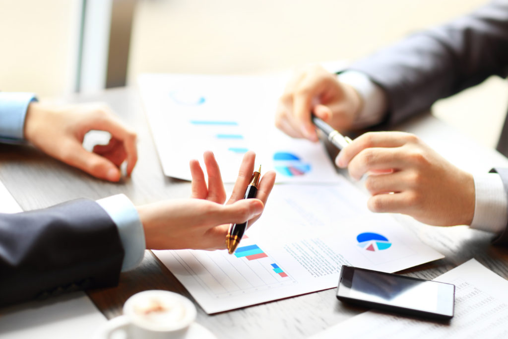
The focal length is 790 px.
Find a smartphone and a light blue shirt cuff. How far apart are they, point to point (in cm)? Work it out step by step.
Smartphone: pixel (397, 293), depth ≈ 85.7 cm
Light blue shirt cuff: pixel (126, 229), depth ≈ 83.7 cm
Offset in the image plane ≈ 29.8 cm
Depth offset = 85.7 - 83.7 = 2.0 cm
Distance = √(offset in the image plane² + depth offset²) = √(29.8² + 2.0²) = 29.9 cm
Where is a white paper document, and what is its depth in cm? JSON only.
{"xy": [297, 249], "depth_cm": 93.0}
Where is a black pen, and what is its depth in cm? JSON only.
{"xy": [242, 226], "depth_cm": 86.8}
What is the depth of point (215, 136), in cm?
114.6
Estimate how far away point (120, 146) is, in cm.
107.5
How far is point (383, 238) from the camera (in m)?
0.978
